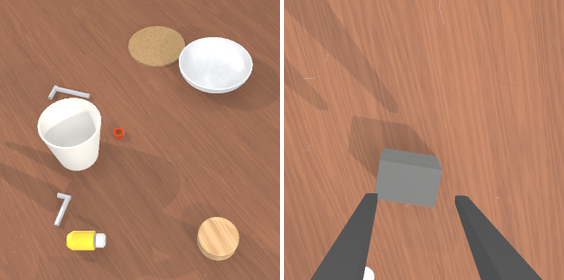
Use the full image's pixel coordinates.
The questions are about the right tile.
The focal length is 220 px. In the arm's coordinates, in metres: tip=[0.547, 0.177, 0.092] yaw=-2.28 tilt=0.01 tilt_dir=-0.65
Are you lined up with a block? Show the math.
Block: pixel (408, 177)
Spot straight below the gripper: (414, 181)
Error right in the image: about -0.004 m
Error up in the image: about 0.002 m
Image right, in the arm's axes = (cos(yaw), sin(yaw)) = (cos(-2.28), sin(-2.28)) = (-0.651, -0.759)
Image up, in the arm's axes = (-sin(yaw), cos(yaw)) = (0.759, -0.651)
Move = error right * image right + error up * image up = -0.004 * (-0.651, -0.759) + 0.002 * (0.759, -0.651) = (0.004, 0.002) m
Target = tip + move = (0.547, 0.177) + (0.004, 0.002) = (0.551, 0.179) m
Length of the move = sqrt(0.004^2 + 0.002^2) = 0.004 m
Lined up (within 0.02 m)? 0.004 < 0.02, so yes
